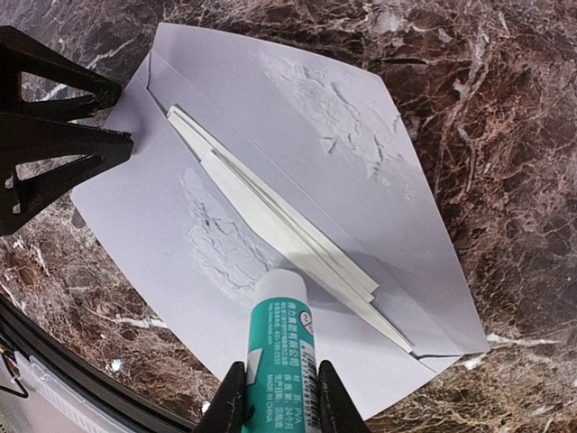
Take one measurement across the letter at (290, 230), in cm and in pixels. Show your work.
Real size ~ 1.9 cm
Edge pixels: (275, 249), (303, 217)
Size in pixels = sqrt((303 - 275)**2 + (249 - 217)**2) = 43 px
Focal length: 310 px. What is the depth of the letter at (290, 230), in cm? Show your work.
Distance = focal length * real size / size in pixels = 310 * 1.9 / 43 = 13.7 cm
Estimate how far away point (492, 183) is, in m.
0.104
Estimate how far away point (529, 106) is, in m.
0.093
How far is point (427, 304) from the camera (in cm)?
11.7
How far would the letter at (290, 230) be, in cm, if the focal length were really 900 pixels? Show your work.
Distance = focal length * real size / size in pixels = 900 * 1.9 / 43 = 39.8 cm
